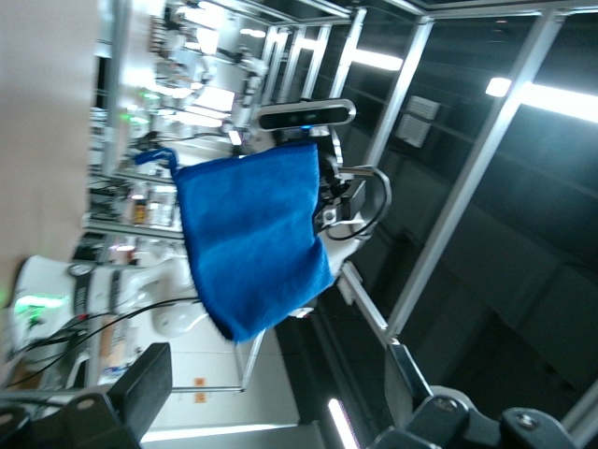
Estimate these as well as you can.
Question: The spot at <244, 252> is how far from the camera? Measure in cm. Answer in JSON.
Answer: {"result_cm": 31.5}

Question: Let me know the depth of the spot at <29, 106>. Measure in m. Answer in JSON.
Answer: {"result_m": 0.731}

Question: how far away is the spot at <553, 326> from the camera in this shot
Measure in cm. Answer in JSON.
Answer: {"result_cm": 217.7}

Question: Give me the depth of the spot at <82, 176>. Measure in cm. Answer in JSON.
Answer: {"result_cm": 129.4}

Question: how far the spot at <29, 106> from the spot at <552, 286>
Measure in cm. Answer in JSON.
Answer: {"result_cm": 261.7}

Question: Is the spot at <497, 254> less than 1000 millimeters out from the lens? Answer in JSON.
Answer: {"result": false}

